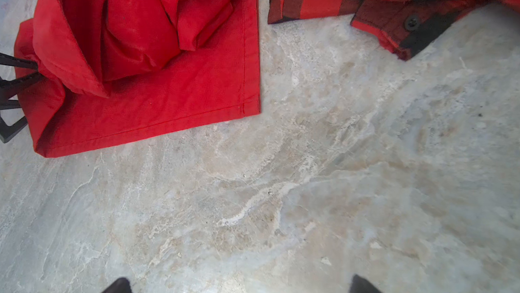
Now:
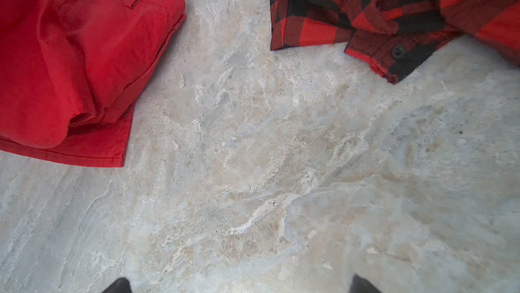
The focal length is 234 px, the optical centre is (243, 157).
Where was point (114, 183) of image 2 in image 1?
[99, 170]
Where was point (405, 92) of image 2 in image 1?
[418, 70]
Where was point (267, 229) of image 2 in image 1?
[261, 220]
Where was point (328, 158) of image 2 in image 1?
[330, 144]
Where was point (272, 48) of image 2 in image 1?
[270, 22]
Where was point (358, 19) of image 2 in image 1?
out of view
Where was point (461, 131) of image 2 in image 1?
[480, 114]
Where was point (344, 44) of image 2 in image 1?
[350, 16]
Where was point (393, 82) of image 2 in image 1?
[405, 58]
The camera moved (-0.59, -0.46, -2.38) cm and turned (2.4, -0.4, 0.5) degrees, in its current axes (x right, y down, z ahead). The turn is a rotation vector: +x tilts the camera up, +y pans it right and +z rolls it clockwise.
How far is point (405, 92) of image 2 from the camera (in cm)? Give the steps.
In image 1: (418, 70)
Lens distortion: small, but non-square pixels can throw off triangulation
Estimated depth: about 23.5 cm
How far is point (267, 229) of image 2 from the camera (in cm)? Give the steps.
In image 1: (261, 220)
Lens distortion: small
Corrected for the turn = (261, 220) rotated by (-2.4, 0.4, -0.5) degrees = (263, 231)
Parallax in x = 263 - 267 = -4 px, too small to triangulate
Estimated depth: about 25.5 cm
